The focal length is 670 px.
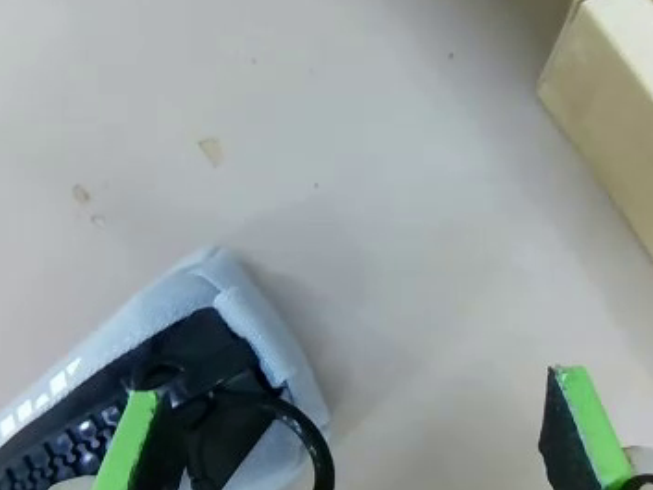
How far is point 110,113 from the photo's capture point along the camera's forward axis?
26.9cm

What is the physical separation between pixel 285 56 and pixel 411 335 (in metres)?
0.12

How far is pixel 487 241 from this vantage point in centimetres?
24.2

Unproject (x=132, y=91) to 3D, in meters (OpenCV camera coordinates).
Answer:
(-0.082, -0.064, 0.268)

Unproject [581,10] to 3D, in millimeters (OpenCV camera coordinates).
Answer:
(68, -61, 160)

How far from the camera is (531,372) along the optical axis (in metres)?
0.24

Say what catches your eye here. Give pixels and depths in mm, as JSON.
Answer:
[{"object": "pouch", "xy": [165, 304], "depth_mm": 187}]

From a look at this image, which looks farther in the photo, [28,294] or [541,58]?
[28,294]

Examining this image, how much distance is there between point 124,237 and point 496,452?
0.552 ft

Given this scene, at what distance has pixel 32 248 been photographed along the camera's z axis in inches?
10.69

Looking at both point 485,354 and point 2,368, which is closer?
point 485,354

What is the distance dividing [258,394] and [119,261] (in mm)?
117

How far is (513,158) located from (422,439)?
11.0 cm

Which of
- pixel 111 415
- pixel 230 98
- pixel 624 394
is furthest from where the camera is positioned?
pixel 230 98

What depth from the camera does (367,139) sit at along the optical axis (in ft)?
0.82

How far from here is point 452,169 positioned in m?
0.25

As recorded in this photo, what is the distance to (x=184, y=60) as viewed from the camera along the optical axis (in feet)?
0.87

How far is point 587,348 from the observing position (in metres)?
0.23
